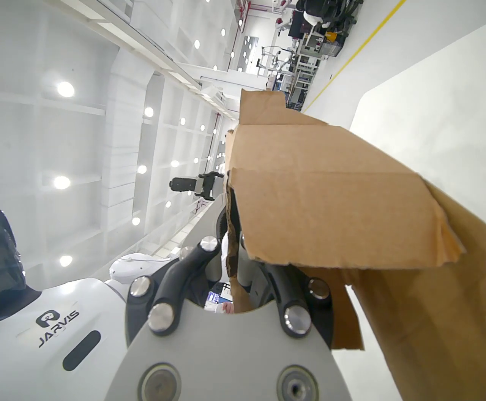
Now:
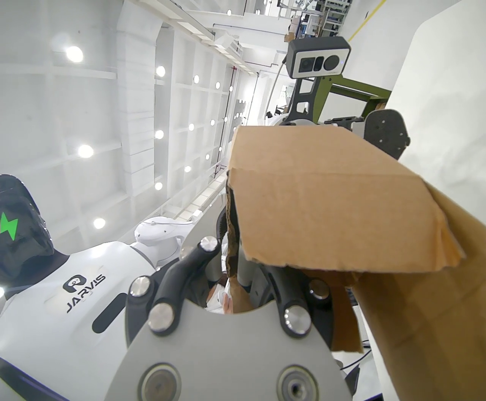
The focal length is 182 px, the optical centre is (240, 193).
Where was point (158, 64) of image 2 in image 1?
[147, 106]
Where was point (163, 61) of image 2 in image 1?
[152, 103]
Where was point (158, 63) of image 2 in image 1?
[147, 105]
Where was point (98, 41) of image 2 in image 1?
[91, 80]
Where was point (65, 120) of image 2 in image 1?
[46, 150]
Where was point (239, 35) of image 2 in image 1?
[223, 88]
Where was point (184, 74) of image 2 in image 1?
[171, 116]
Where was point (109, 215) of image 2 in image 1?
[78, 252]
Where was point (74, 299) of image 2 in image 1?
[47, 334]
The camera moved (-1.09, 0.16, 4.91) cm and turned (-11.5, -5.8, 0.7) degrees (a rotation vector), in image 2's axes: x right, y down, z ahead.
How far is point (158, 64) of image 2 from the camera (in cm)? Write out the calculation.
Same point in image 1: (147, 106)
Lens distortion: too large to triangulate
Depth by eye: about 401.4 cm
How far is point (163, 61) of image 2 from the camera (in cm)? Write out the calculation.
Same point in image 1: (152, 103)
Lens distortion: too large to triangulate
Depth by eye: about 398.0 cm
